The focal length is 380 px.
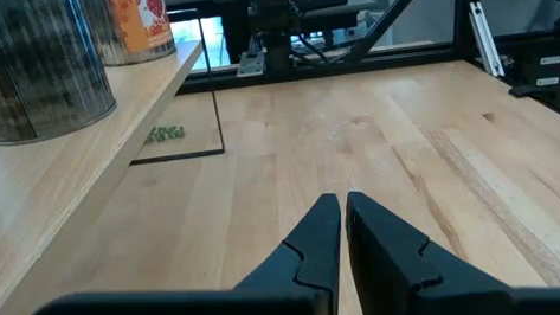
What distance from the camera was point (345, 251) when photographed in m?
0.313

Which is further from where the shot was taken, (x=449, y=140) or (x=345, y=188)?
(x=449, y=140)

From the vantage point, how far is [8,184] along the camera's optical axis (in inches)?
6.92

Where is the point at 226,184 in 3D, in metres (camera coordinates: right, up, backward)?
(-0.059, -0.029, -0.437)

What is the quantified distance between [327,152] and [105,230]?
0.255m

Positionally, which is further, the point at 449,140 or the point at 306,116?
the point at 306,116

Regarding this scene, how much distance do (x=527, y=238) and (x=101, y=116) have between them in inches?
12.85

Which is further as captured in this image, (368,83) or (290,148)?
(368,83)

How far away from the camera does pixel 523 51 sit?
2.301 ft

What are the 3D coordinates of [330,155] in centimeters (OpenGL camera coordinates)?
(6.2, 0.2, -45.9)

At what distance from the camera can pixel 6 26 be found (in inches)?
7.64

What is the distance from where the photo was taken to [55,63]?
0.211m

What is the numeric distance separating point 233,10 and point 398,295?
1041 millimetres

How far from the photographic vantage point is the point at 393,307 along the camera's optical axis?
0.067 meters

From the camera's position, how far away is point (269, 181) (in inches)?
16.91

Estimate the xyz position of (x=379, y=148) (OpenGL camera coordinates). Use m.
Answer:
(0.121, 0.011, -0.460)

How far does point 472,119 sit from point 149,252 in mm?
421

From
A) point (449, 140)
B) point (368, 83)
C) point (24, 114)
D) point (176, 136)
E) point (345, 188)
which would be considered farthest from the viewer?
point (368, 83)

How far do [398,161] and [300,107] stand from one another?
0.227m

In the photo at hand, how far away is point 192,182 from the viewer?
44.9 centimetres

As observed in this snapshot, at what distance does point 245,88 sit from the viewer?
720mm

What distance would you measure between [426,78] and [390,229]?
2.068 ft

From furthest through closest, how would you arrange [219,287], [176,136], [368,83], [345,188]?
[368,83] → [176,136] → [345,188] → [219,287]
